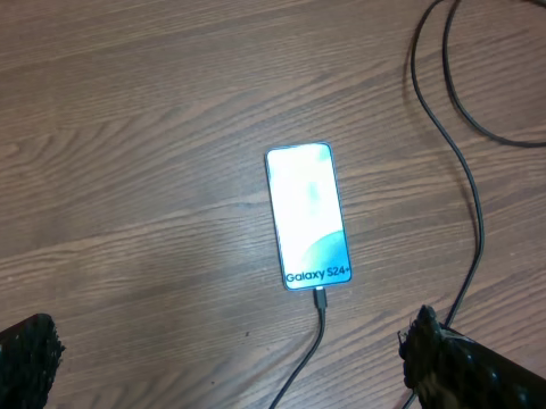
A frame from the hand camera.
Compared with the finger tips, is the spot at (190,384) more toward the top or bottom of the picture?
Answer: bottom
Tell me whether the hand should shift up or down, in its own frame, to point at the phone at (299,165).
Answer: down
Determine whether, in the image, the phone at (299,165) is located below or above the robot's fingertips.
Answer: above
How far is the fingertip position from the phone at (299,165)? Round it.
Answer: 0.34 m
